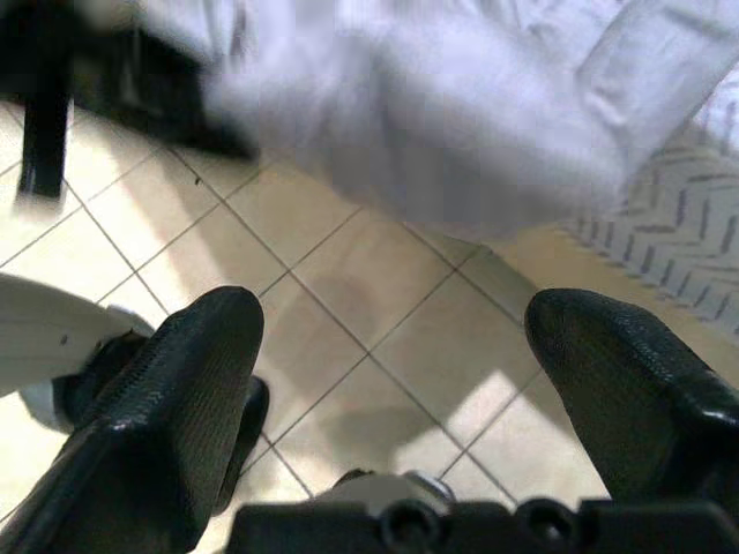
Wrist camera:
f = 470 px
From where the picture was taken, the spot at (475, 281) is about 70 cm away.
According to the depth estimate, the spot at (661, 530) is 5 cm from the camera.
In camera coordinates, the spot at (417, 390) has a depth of 65 cm.
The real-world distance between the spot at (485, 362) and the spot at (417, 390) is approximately 10 cm.
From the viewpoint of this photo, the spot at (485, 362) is 66 cm away.
